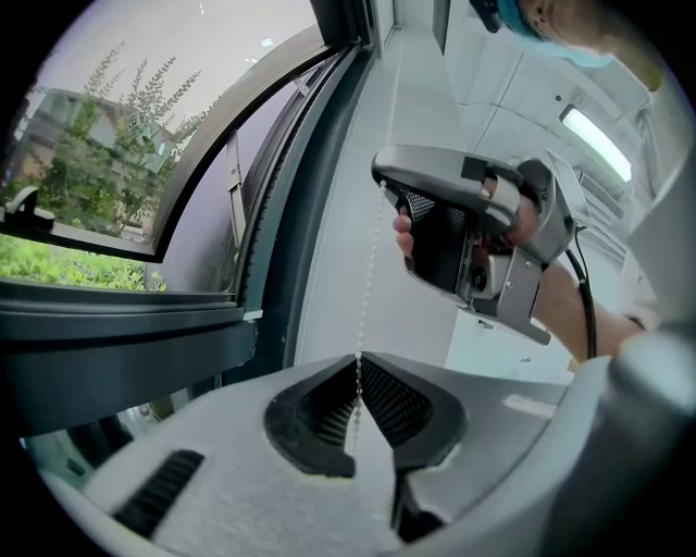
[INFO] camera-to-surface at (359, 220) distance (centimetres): 24.5
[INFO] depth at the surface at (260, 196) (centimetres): 18.8
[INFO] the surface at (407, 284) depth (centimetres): 21.9
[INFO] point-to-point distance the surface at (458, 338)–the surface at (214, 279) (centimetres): 193.6
